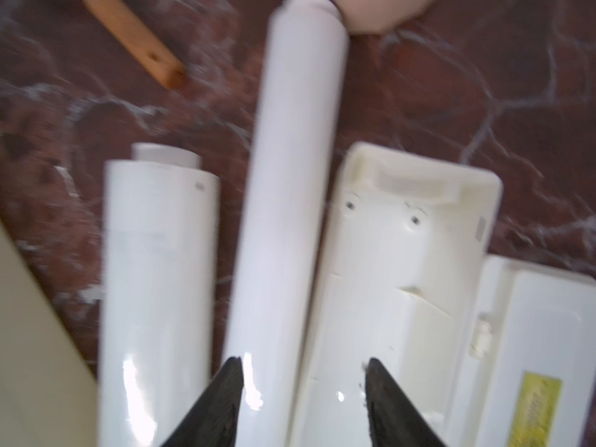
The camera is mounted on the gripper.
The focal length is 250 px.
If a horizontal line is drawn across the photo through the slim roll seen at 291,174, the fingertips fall below it.
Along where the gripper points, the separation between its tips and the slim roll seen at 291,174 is 9.7 cm.
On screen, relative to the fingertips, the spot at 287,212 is higher.
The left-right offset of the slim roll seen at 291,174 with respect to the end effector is 0.8 cm left.
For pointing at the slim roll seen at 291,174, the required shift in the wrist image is up.
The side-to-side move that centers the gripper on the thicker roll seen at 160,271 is 8.8 cm left.
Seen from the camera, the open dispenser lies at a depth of 21.1 cm.
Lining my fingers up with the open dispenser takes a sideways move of 7.9 cm right.
